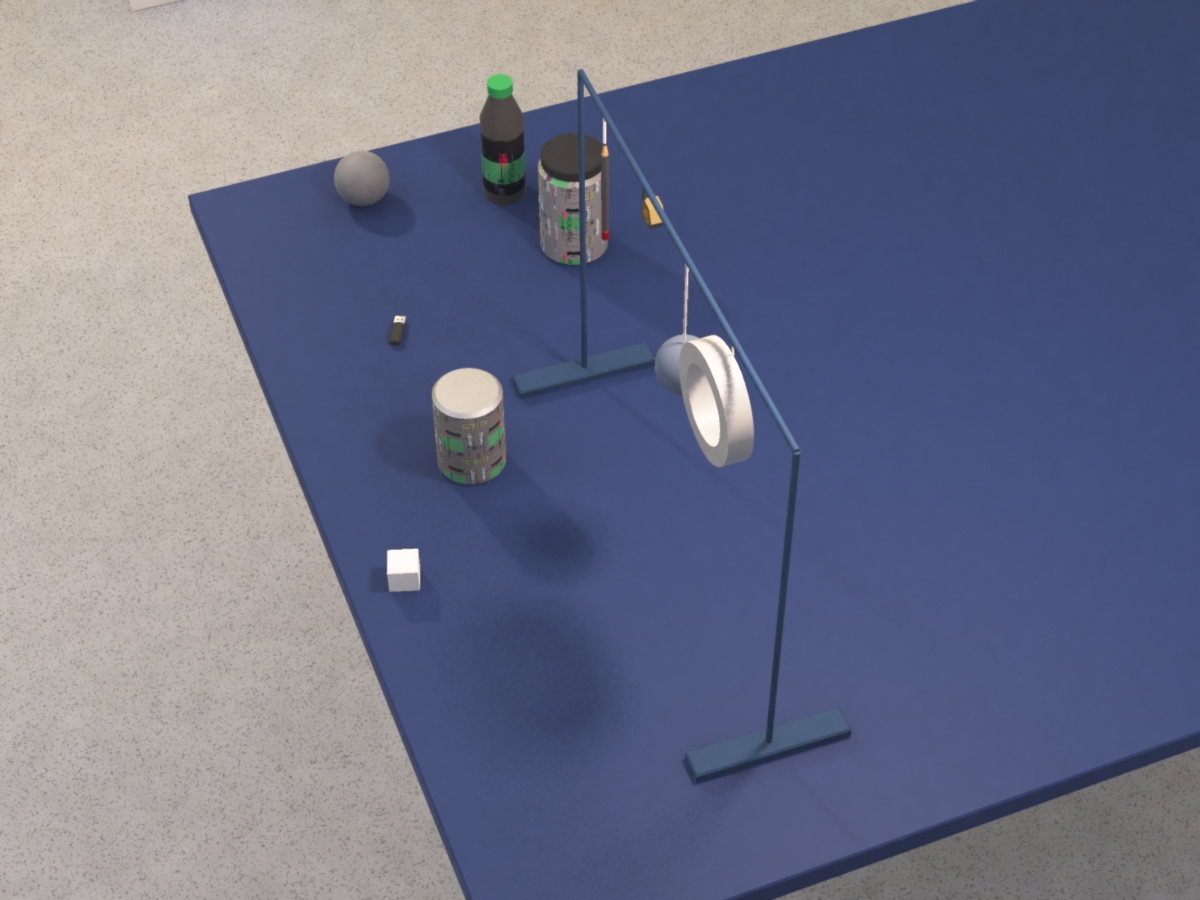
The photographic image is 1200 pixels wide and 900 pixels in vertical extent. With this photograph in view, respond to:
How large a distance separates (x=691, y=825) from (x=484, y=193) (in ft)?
3.05

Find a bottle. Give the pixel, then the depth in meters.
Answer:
(502, 143), 2.472 meters

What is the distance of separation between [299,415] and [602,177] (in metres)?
0.48

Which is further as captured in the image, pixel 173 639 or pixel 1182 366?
pixel 173 639

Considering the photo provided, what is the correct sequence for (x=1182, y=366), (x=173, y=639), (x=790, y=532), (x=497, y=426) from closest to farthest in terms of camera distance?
1. (x=790, y=532)
2. (x=497, y=426)
3. (x=1182, y=366)
4. (x=173, y=639)

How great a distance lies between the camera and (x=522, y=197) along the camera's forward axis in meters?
2.55

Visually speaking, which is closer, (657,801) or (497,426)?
(657,801)

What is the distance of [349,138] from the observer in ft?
12.96

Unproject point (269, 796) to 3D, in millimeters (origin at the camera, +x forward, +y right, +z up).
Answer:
(2951, -468, -491)

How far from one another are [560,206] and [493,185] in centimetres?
15.6

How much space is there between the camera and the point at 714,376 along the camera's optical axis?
1781mm

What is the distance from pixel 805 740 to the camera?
1992mm

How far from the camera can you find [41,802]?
2.94 m

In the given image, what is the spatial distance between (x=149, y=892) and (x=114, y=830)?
0.12m

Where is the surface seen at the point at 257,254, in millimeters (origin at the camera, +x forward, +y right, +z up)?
(2483, -408, 233)

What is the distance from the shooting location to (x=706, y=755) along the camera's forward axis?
1.98 metres

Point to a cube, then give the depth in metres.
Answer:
(403, 570), 2.111 metres

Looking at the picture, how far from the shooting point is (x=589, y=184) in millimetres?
2377

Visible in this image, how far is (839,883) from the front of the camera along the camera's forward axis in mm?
2852
